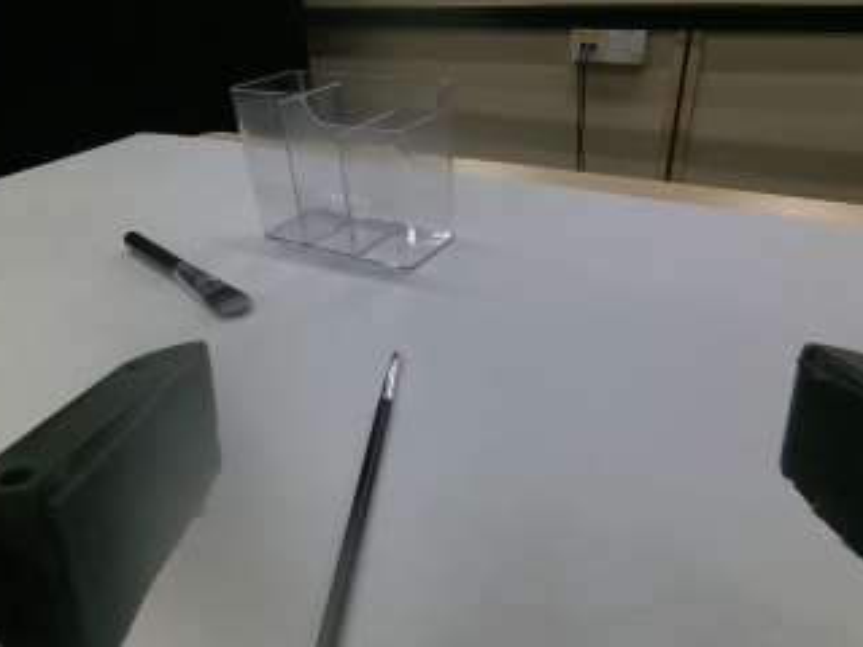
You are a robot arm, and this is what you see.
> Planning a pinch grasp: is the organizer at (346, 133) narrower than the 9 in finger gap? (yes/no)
yes
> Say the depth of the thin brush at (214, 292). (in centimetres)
32.7
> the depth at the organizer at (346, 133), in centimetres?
32.5
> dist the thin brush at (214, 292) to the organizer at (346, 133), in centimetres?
11.6
